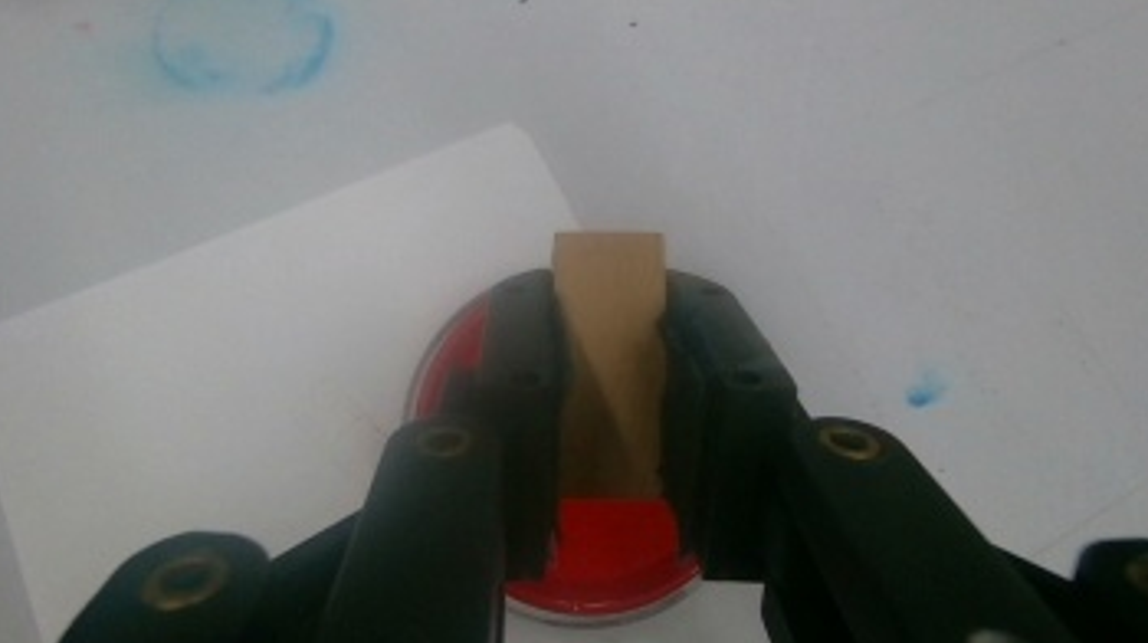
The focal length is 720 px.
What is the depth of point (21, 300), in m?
0.17
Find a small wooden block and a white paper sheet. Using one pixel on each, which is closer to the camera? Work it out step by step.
Small wooden block: at (608, 264), depth ≈ 9.8 cm
White paper sheet: at (188, 395), depth ≈ 16.4 cm
Compare the depths: 9.8 < 16.4
Answer: small wooden block
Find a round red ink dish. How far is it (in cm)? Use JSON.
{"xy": [621, 575], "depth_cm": 14.8}
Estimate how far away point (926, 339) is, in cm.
19.0
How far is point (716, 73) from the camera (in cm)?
21.0
